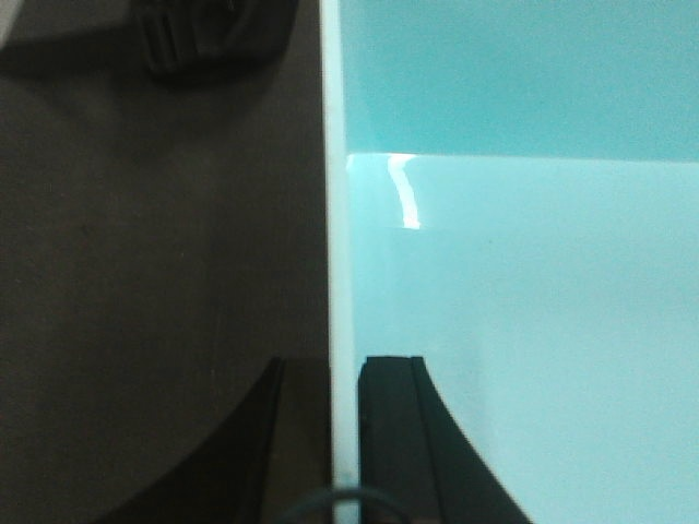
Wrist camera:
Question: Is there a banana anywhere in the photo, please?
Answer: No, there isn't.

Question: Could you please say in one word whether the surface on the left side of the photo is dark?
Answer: Yes

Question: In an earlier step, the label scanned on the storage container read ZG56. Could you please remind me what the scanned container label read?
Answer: It read ZG56.

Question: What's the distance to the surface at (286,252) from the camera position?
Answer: about 17.4 inches

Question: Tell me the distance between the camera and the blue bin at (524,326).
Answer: about 8.2 inches

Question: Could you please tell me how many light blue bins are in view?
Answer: There is one light blue bin in view.

